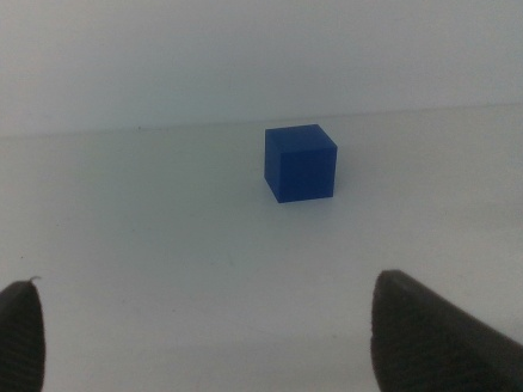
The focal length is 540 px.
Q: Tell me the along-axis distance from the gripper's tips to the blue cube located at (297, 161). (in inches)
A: 13 inches
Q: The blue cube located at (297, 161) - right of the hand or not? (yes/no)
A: Yes
